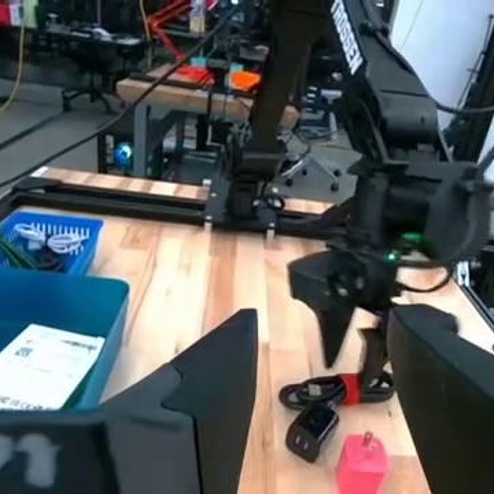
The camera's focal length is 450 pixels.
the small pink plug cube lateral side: Right.
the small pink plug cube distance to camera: 35.2 cm.
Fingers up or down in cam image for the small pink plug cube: Down.
